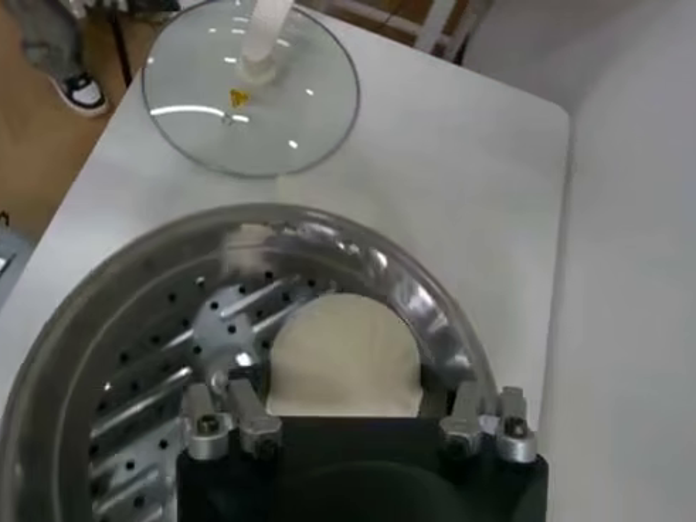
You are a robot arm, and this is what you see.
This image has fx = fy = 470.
Is the surface at (x=115, y=358) more remote from the camera than the surface at (x=518, y=186)? No.
depth of the surface at (x=189, y=491)
Roughly is fine. Reply in plain English. 13 cm, roughly.
How far off is the perforated tray at (x=136, y=403) from whoever took this picture? Roughly is fine. Reply in plain English. The camera is 32 cm from the perforated tray at (x=136, y=403).
distance camera the surface at (x=607, y=166)
Roughly is fine. Reply in plain English. Around 57 cm.
